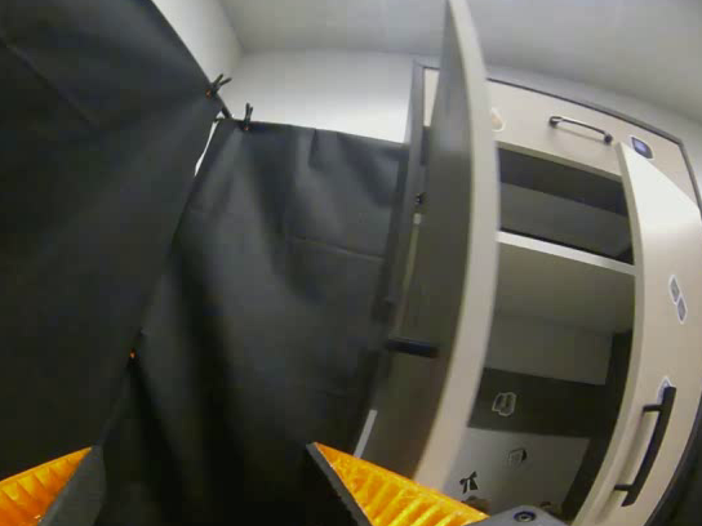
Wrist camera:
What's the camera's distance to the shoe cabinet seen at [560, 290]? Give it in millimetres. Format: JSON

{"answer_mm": 578}

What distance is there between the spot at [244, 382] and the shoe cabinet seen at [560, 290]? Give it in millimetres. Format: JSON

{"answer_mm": 720}

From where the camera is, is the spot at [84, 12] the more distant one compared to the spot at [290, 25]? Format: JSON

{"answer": false}

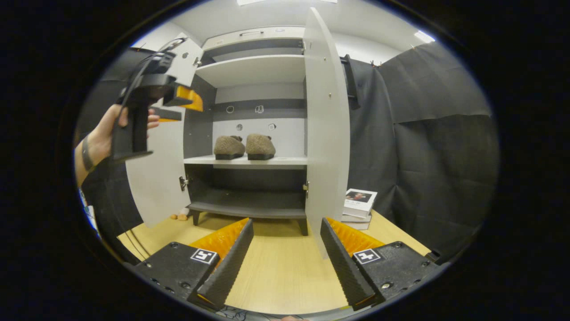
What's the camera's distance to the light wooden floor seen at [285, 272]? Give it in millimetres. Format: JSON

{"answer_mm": 272}

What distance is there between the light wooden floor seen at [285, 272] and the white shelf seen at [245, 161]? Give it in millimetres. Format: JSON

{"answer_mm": 384}

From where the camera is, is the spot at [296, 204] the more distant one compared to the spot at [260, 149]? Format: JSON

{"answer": true}

